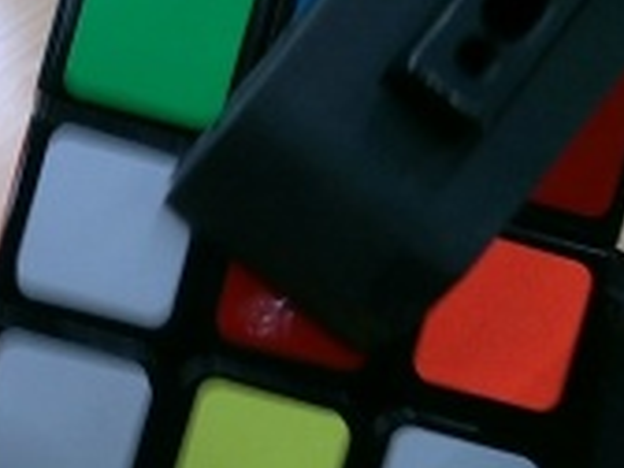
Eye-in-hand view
### Quick one: depth of the cube at pixel (98, 224)? Round it.
0.09 m

### what's the real distance the cube at pixel (98, 224) to the point at (31, 443)
Round it.
0.03 m

### What's the as-the-crow-flies distance from the point at (39, 362) to the point at (369, 306)? Round it.
0.04 m

### Could you estimate how far the point at (13, 269) is from the camera? Round it.
0.09 m

### depth of the point at (421, 157)
Round it.
0.07 m

### What's the depth of the point at (369, 306) in this frame? Round it.
0.07 m

### How far is it from the point at (13, 269) over to the point at (421, 157)? Round it.
0.05 m

